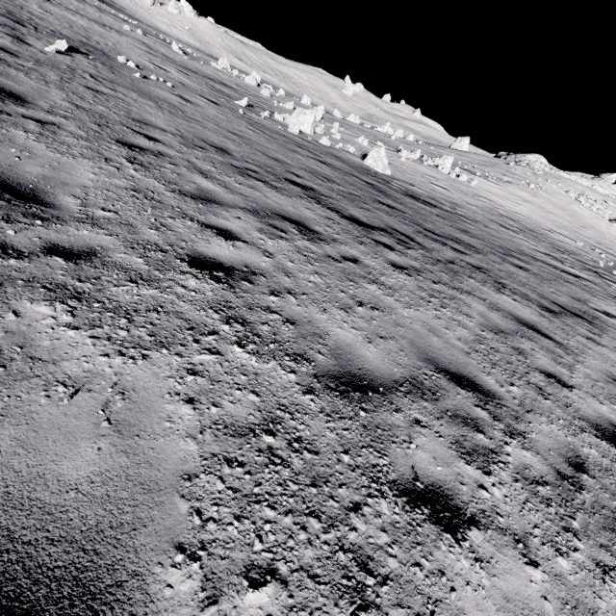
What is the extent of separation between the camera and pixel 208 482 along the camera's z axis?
6.17 feet

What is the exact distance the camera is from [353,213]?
336 inches

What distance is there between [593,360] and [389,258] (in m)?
4.85

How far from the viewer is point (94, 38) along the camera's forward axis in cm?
1611

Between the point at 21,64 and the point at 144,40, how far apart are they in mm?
25199

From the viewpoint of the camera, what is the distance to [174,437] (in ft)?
6.61

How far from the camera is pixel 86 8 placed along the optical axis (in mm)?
26500

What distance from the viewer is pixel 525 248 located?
1588cm

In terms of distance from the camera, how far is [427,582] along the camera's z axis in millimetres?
1911

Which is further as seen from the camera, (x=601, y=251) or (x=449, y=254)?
(x=601, y=251)

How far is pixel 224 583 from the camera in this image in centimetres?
155

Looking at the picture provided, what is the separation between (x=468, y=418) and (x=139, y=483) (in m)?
3.15

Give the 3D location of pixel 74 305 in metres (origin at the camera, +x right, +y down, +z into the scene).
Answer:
(-1.92, -0.02, 2.53)

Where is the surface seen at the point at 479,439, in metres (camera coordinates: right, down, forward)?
(1.76, 1.34, 3.15)

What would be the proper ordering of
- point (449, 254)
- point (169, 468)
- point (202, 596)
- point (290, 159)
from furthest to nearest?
1. point (290, 159)
2. point (449, 254)
3. point (169, 468)
4. point (202, 596)

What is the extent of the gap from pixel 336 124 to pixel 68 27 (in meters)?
21.4

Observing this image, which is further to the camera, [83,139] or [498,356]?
[83,139]

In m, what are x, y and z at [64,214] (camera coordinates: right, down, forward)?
(-2.73, -1.06, 3.46)

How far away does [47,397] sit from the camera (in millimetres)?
1912

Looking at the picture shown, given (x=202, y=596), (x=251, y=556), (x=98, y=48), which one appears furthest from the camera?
(x=98, y=48)

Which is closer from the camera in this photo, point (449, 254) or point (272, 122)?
point (449, 254)

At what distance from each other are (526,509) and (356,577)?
183 centimetres

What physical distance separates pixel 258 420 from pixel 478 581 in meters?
1.81
